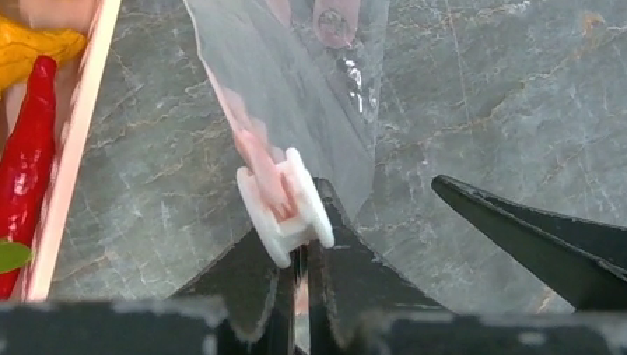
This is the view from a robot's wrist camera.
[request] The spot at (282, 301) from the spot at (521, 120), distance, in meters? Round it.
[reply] 0.32m
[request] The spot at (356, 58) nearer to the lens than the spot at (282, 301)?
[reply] no
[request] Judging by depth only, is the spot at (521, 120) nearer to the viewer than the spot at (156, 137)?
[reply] no
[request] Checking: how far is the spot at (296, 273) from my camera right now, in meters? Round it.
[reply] 0.10m
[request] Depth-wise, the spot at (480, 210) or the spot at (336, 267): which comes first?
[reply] the spot at (336, 267)
